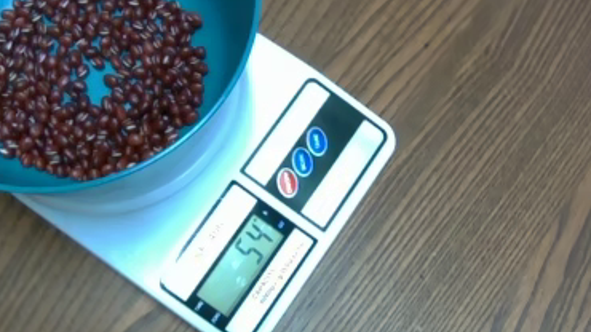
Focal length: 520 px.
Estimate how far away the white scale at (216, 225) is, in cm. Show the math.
Physical span ~ 15.0 cm
Opposite edges: (132, 280), (295, 57)
Span in pixels = sqrt((295 - 132)**2 + (280 - 57)**2) = 276 px
Depth = focal length * physical span / span in pixels = 520 * 15.0 / 276 = 28.3 cm
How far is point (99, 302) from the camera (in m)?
0.283
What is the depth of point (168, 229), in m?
0.268
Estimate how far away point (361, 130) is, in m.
0.286
